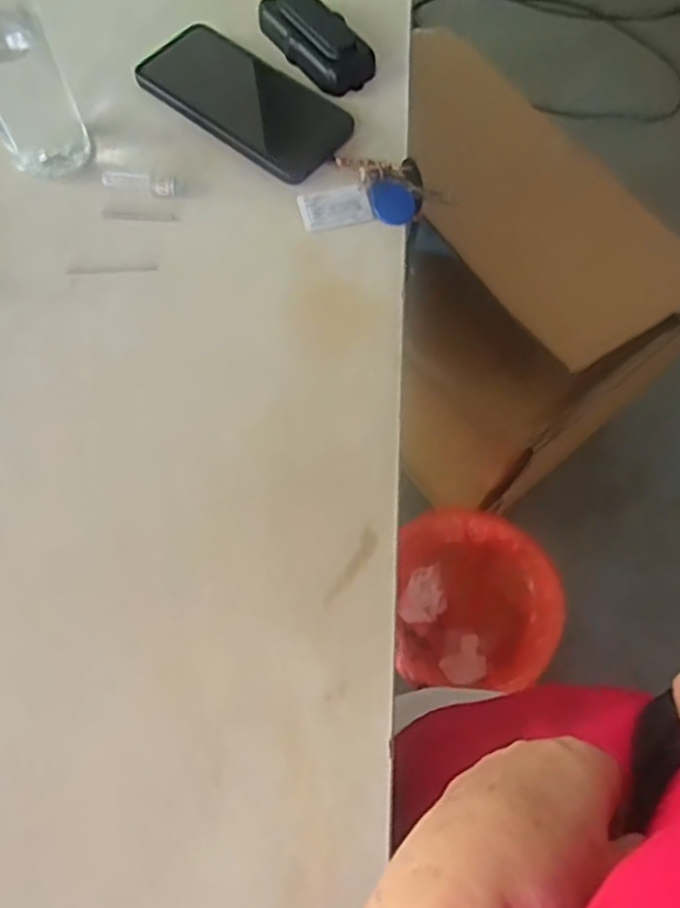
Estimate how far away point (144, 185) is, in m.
0.471
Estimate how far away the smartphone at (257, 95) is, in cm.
50.6
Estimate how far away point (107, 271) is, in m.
0.454
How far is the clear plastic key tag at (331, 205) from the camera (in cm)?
47.4
